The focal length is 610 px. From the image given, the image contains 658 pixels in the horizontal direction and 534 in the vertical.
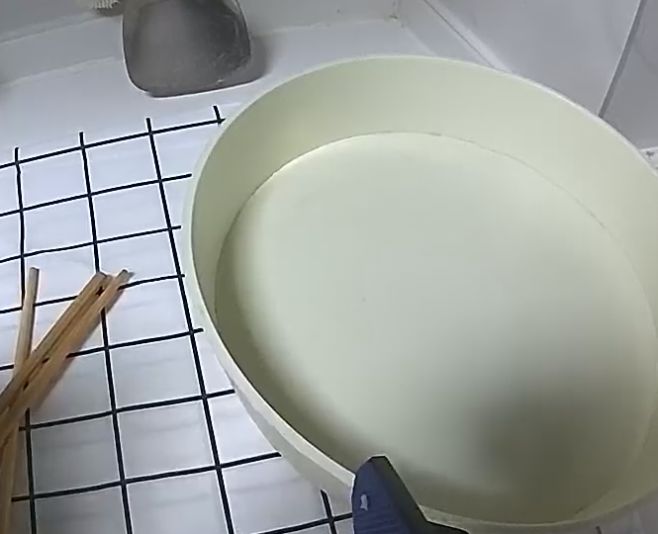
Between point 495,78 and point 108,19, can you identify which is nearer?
point 495,78

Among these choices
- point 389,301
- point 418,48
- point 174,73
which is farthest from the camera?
point 418,48

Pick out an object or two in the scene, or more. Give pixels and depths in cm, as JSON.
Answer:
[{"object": "large cream basin", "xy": [460, 304], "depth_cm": 33.3}]

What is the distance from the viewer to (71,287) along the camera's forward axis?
33.6 centimetres

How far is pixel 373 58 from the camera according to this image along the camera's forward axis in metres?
0.369

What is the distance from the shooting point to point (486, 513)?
0.260 meters

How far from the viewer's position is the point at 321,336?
31.1 cm

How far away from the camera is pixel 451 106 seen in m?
0.398

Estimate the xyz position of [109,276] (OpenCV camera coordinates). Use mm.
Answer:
(-128, 5, 342)

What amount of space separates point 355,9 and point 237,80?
0.156 m

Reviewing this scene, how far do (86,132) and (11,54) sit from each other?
14.4 cm

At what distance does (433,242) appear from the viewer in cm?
35.8

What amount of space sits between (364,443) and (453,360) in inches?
2.67

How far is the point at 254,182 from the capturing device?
0.359 m

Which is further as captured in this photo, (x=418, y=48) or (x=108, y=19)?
(x=418, y=48)

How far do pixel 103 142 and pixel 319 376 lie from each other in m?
0.224

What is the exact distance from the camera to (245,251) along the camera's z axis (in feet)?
1.100

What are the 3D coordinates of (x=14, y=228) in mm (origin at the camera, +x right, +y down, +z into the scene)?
(-202, -28, 358)
